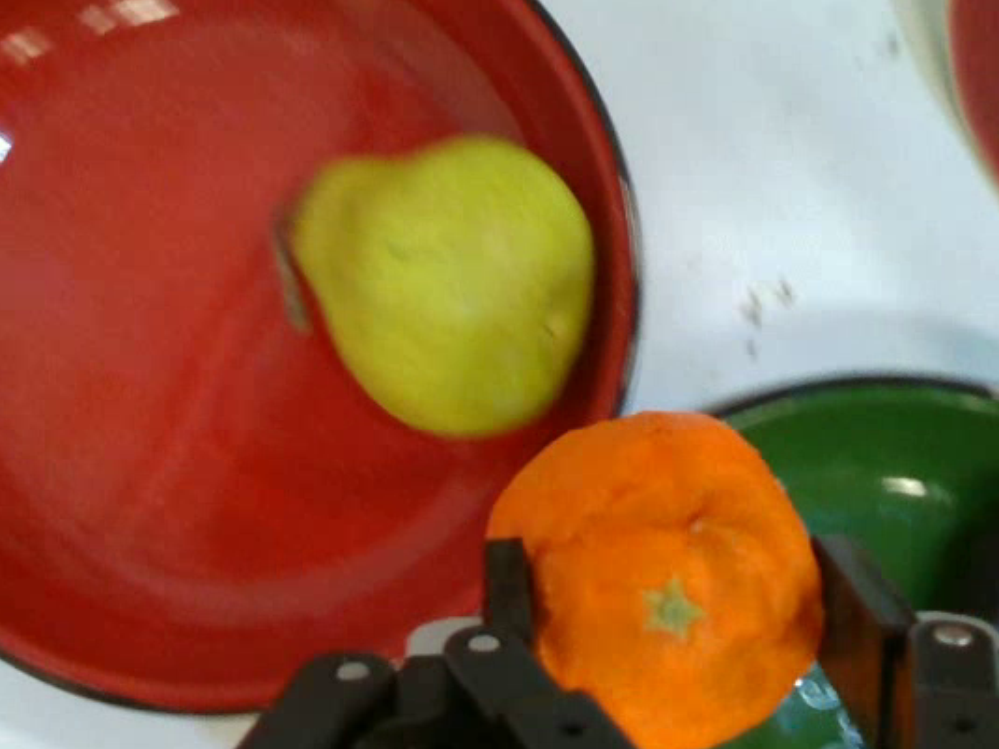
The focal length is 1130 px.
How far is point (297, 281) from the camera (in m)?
0.349
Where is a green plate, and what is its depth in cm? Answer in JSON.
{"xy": [912, 456], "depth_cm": 33.2}
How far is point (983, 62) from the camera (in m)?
0.350
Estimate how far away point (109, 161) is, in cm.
36.5
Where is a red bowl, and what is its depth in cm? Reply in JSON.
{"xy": [88, 417], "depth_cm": 35.7}
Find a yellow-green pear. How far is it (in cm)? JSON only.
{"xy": [443, 282], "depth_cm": 28.0}
